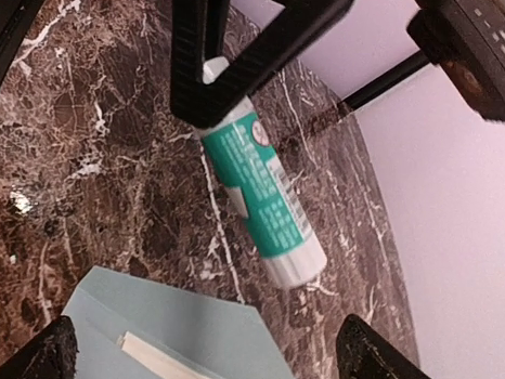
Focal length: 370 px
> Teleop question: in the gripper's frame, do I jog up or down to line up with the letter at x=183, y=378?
Down
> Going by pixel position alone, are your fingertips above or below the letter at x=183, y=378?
Above
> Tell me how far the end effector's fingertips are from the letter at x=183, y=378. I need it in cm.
Roughly 15.9 centimeters
